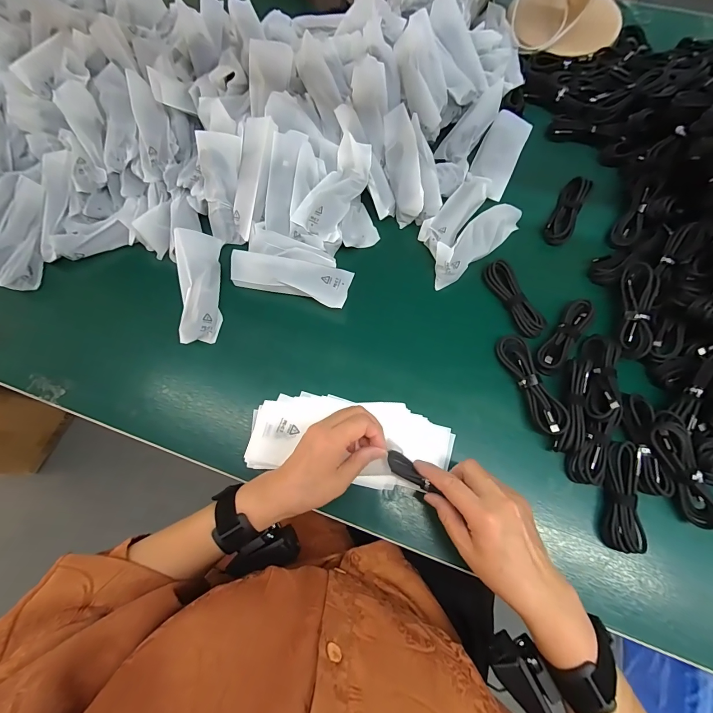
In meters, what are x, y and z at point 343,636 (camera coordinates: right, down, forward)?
(-0.009, 0.191, 0.233)

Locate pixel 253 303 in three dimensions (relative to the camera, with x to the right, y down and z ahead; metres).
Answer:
(-0.139, -0.071, 0.461)

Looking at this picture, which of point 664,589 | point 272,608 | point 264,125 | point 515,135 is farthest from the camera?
point 515,135

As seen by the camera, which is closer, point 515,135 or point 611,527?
point 611,527

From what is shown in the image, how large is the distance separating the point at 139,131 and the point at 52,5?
0.829 ft

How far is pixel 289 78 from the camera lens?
0.489 meters

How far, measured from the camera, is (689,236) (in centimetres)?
43.3

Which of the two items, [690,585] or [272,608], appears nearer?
[272,608]

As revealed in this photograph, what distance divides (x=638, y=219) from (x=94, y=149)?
75.2cm

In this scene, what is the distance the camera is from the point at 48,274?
19.33 inches

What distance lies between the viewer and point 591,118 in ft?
1.732

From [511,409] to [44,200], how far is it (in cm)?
67.3

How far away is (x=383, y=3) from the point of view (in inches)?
20.66

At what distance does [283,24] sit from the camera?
1.857 ft

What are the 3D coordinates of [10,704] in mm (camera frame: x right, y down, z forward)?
(-183, 183, 180)

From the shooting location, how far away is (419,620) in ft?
0.924

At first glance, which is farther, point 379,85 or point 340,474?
point 379,85

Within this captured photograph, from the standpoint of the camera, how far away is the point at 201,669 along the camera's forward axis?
0.207 meters

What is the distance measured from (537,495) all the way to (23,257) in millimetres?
729

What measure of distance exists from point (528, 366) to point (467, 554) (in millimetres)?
223

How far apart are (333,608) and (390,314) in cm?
33.1

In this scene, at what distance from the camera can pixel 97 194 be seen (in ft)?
1.554

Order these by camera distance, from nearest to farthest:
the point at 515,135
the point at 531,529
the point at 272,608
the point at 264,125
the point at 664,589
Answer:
the point at 272,608 < the point at 531,529 < the point at 664,589 < the point at 264,125 < the point at 515,135
